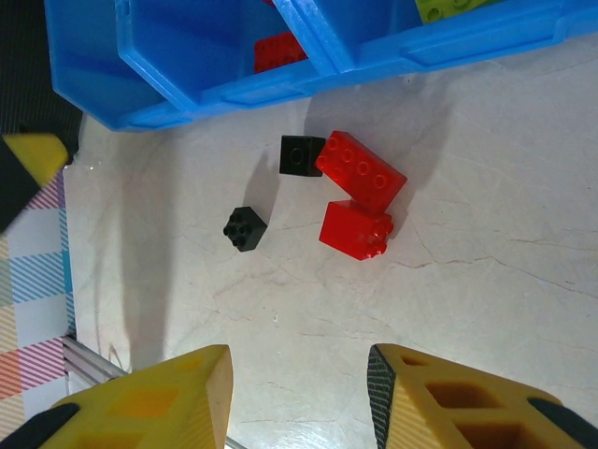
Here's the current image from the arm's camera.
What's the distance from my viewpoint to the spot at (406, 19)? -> 0.251 meters
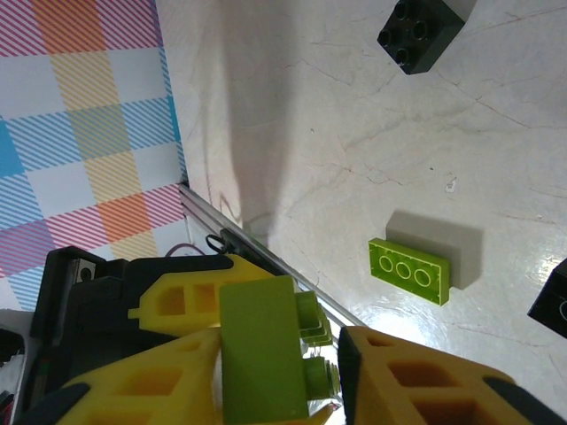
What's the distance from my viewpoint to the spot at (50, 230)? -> 0.623 meters
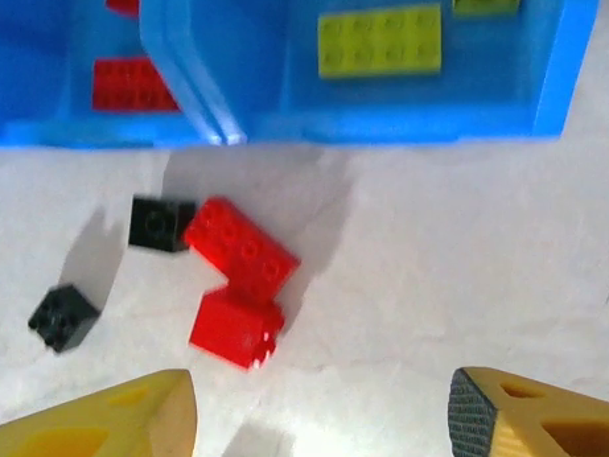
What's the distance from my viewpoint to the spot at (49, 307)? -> 0.334 meters
